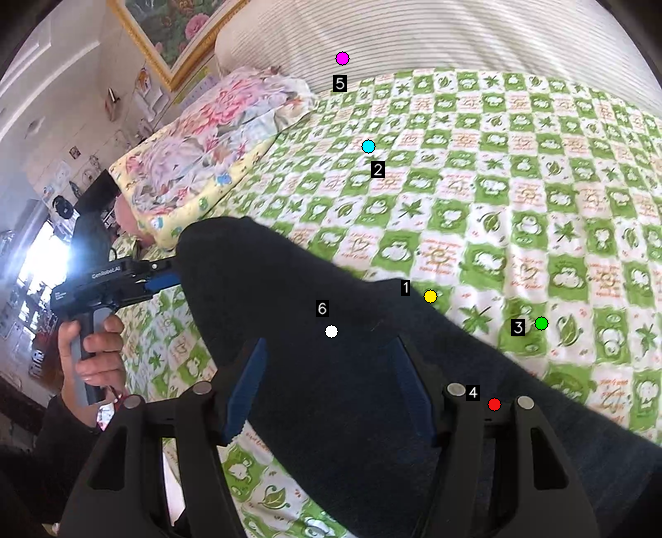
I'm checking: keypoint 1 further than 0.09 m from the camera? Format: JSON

{"estimate": true}

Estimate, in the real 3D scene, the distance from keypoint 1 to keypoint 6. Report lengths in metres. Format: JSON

{"estimate_m": 0.08}

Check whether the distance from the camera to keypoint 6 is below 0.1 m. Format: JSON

{"estimate": false}

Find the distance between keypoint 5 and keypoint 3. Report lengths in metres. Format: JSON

{"estimate_m": 0.55}

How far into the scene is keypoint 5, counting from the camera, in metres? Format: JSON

{"estimate_m": 0.38}

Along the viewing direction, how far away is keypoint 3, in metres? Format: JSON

{"estimate_m": 0.13}

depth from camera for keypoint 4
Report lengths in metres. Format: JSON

{"estimate_m": 0.07}

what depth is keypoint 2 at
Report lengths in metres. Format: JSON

{"estimate_m": 0.34}

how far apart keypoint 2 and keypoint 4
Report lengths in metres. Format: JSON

{"estimate_m": 0.36}

